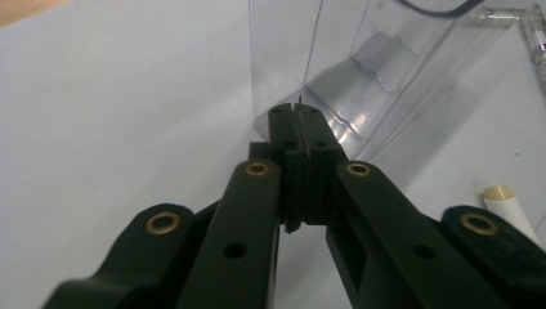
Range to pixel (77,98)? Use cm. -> 16.0
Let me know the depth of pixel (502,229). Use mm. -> 62
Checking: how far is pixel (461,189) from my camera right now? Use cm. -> 14.5
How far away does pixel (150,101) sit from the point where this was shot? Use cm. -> 16.2
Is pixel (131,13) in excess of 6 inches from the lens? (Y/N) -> Y
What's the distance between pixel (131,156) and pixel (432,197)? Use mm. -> 156
